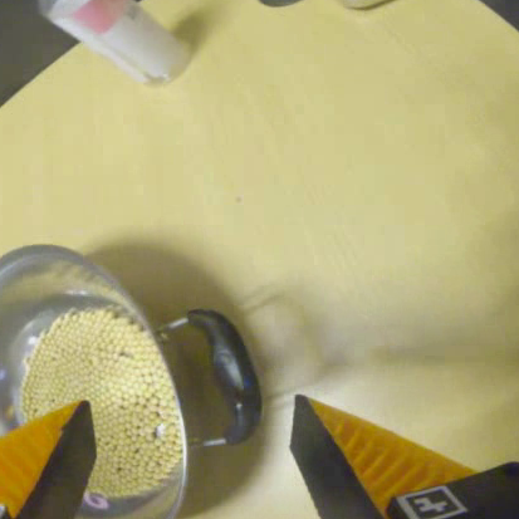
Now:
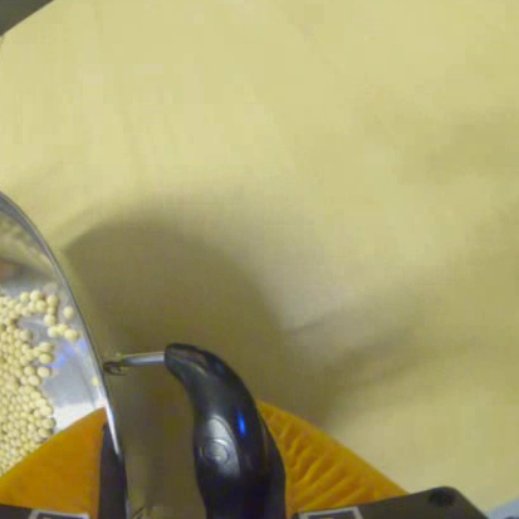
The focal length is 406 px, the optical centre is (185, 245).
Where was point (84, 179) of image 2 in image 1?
[39, 355]
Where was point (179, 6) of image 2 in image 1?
[123, 125]
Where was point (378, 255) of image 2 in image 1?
[297, 513]
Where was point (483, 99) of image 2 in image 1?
[490, 322]
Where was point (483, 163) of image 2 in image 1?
[454, 425]
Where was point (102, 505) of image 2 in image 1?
on the gripper
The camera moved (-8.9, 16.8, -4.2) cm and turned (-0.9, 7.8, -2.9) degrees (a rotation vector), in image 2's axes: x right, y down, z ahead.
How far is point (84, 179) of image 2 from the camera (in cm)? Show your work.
Same point in image 1: (39, 355)
Lens distortion: too large to triangulate
Estimated depth ≈ 35.9 cm
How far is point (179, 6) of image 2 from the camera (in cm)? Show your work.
Same point in image 1: (123, 125)
Lens distortion: too large to triangulate
Estimated depth ≈ 38.1 cm
